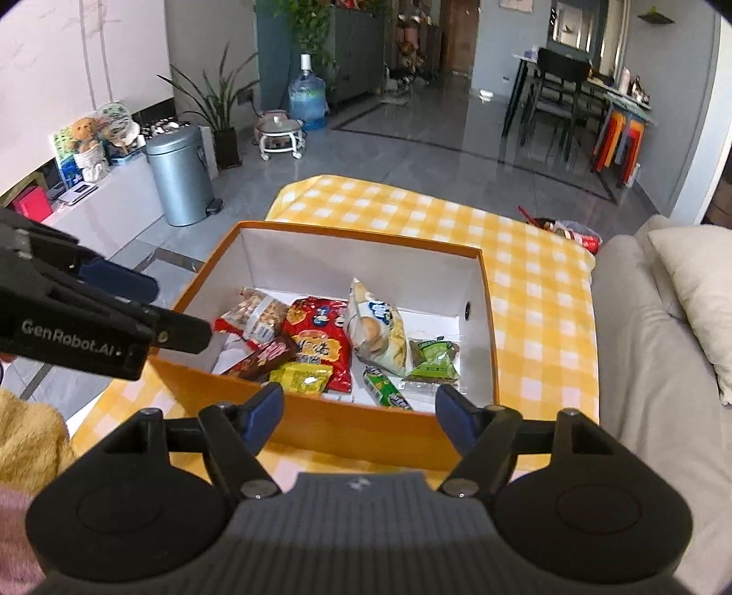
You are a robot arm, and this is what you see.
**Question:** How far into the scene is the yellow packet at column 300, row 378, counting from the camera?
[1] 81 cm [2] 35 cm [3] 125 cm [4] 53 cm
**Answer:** [2] 35 cm

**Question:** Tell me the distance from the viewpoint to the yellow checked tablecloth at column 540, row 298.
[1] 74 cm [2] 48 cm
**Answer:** [2] 48 cm

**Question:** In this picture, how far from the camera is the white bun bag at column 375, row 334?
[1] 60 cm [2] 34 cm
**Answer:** [2] 34 cm

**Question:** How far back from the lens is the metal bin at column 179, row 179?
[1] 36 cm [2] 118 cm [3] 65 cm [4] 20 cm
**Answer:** [2] 118 cm

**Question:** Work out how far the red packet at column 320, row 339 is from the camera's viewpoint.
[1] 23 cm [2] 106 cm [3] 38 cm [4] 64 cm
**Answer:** [3] 38 cm

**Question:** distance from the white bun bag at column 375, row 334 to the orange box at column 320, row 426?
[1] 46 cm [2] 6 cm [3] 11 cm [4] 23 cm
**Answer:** [3] 11 cm

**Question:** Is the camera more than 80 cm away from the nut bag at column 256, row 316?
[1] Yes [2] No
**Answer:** [2] No

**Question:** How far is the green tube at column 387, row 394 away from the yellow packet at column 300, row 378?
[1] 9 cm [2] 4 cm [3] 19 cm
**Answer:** [1] 9 cm

